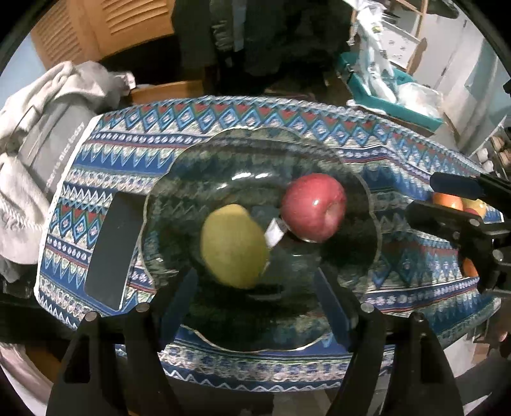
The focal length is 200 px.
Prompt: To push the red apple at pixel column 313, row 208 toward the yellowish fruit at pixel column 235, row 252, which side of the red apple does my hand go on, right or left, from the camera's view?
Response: right

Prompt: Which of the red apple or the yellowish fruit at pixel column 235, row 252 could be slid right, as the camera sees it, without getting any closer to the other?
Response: the red apple

